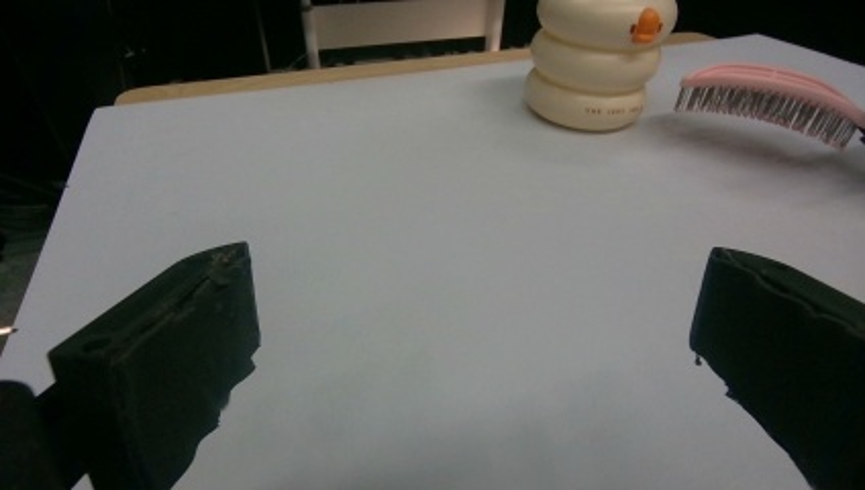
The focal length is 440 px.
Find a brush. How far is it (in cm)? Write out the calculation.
Pixel: (770, 94)
Edge pixels: (769, 121), (781, 68)
Span in pixels = √((781 − 769)² + (121 − 68)²) = 54 px
Actual span ≈ 3.9 cm
Depth = focal length × actual span / span in pixels = 440 × 3.9 / 54 = 31.8 cm
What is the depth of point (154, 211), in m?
0.266
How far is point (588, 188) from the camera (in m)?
0.301
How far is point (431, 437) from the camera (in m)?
0.168
